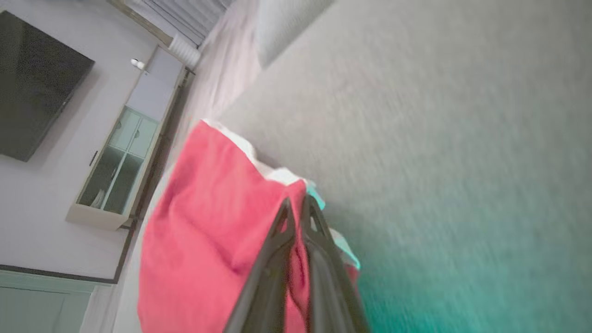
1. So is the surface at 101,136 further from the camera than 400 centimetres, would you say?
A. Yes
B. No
B
